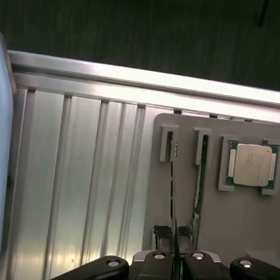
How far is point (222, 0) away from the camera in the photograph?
1.126m

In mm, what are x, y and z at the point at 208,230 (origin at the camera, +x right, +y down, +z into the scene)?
(74, 98, 291)

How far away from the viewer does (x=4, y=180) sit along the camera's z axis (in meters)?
0.269

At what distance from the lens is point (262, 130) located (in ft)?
0.953

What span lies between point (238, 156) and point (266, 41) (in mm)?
1039

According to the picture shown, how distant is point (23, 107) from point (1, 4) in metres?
1.067

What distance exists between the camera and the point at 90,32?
1.138m

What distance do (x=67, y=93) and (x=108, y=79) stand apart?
0.154ft

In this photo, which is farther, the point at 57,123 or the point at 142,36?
the point at 142,36

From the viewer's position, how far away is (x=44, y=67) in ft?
1.001

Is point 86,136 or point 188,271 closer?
point 188,271

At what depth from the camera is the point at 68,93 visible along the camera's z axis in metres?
0.306

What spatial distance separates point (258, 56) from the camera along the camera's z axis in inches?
44.16

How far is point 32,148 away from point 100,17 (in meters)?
0.970

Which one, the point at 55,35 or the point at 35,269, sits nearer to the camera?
the point at 35,269

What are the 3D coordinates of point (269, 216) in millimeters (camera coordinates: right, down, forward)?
(141, 84, 288)

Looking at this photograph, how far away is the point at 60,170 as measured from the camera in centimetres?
30.8
